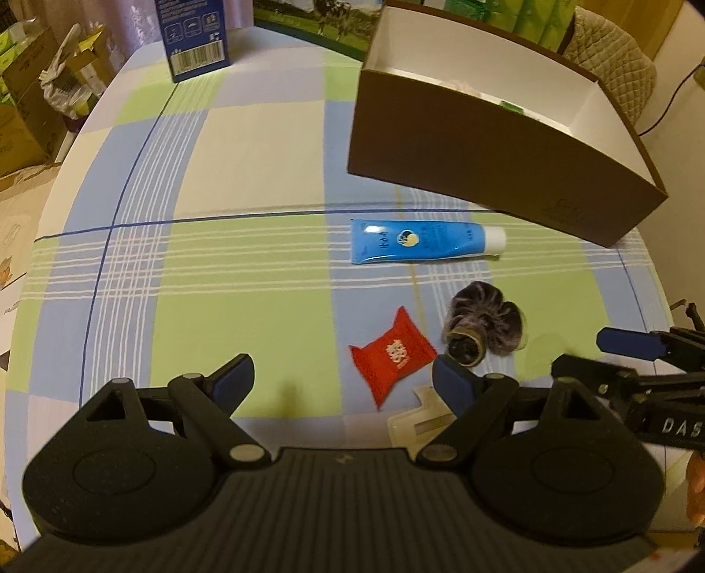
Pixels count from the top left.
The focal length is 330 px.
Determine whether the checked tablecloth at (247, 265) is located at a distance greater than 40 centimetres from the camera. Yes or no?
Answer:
No.
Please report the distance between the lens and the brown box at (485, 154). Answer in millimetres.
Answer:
Maybe 256 millimetres.
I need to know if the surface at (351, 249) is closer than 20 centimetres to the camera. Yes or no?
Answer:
No.
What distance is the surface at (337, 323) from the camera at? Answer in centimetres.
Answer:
I'd estimate 25.2 centimetres.
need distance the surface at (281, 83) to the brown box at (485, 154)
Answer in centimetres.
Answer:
They're about 28.8 centimetres apart.
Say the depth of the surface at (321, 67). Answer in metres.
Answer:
Looks like 0.406 metres.
